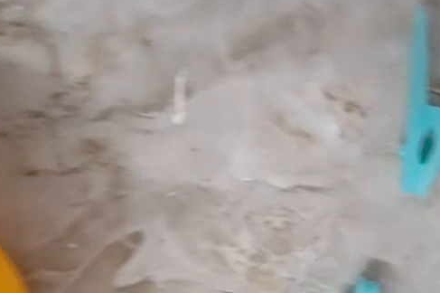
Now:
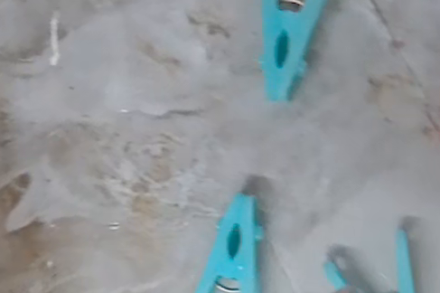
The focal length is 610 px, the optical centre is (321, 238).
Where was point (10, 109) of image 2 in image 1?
[127, 164]
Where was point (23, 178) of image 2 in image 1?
[136, 235]
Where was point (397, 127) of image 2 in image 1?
out of view
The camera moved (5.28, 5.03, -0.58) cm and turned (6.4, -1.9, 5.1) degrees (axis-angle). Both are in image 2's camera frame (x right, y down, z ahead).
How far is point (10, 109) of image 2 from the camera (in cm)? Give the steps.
Match in image 1: (127, 164)
Lens distortion: small, but non-square pixels can throw off triangulation
Depth by eye ≈ 22.6 cm
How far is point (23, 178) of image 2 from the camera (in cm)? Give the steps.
Match in image 1: (136, 235)
Lens distortion: small
With the camera's turn undone = (136, 235) rotated by (-6.4, 1.9, -5.1) degrees = (160, 319)
Shift in y = 319 - 178 = 141 px
Pixels from centre = 319 - 238 = 81 px
Depth = (focal length · move down - pixels from centre · move ahead) / shift = (610 · 5.03 - 81 · (-0.58)) / 141 = (3068.3 - (-46.98)) / 141 = 3115.28 / 141 = 22.1 cm
